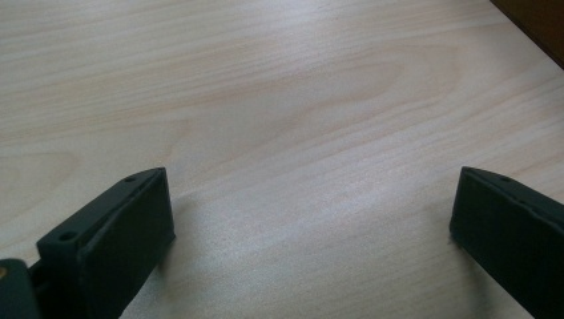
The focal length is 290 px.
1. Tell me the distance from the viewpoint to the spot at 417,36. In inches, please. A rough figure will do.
6 inches.
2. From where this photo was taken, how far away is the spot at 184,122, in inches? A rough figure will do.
About 5 inches from the camera.
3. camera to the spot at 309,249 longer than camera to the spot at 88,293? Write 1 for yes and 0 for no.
1
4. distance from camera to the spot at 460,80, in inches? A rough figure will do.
It's 5 inches away.
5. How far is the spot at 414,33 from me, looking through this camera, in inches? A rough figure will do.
6 inches.
